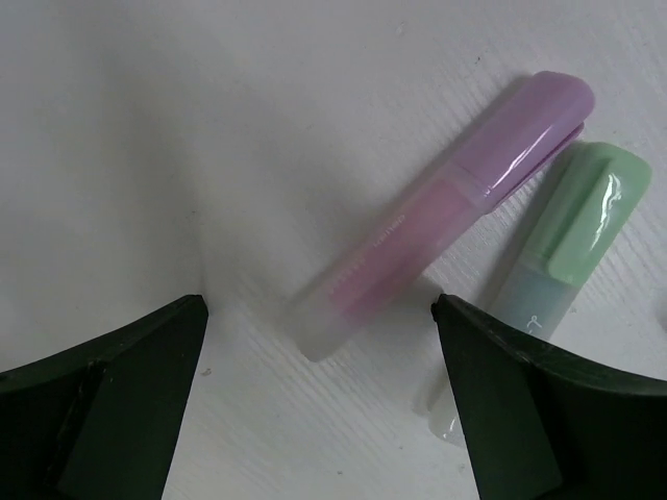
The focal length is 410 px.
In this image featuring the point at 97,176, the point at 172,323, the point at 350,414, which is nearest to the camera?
the point at 172,323

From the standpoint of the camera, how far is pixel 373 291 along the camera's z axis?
5.84 inches

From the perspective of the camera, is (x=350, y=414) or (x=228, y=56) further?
(x=350, y=414)

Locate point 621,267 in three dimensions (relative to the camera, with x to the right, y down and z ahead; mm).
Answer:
(103, 4, 146)

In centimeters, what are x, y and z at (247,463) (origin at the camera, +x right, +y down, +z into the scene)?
(-3.7, 8.7, 17.0)

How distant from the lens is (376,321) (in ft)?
0.50

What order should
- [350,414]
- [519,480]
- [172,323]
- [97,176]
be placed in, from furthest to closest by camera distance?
[350,414], [97,176], [172,323], [519,480]

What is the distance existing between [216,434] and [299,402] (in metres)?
0.04

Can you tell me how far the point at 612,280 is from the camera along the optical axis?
147 millimetres

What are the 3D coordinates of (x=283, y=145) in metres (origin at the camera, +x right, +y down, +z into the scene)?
(-0.017, -0.037, 0.135)

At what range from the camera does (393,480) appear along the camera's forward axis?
0.17 metres

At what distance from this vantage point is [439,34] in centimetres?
12.6

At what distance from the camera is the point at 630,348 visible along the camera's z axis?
0.506 ft

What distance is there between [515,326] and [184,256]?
0.401 feet

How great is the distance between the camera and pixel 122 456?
0.296ft

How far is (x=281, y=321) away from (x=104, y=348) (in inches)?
2.70

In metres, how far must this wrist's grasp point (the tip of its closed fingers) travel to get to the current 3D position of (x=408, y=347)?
0.04

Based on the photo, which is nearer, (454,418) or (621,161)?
(621,161)

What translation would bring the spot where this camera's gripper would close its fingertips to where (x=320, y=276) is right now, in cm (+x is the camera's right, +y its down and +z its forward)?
(0.0, -0.9, -0.2)

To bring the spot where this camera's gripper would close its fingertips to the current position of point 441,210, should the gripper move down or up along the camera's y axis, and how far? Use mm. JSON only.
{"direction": "up", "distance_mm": 32}

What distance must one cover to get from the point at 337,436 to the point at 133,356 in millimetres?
99

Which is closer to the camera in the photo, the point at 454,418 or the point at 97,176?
the point at 97,176

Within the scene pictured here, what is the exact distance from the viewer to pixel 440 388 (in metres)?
0.16

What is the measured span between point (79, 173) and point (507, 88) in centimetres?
14.5

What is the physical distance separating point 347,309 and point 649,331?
0.376 feet

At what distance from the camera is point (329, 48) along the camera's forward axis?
12.7 centimetres

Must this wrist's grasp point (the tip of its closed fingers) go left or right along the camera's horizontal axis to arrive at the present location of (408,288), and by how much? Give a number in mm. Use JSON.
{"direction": "right", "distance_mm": 32}
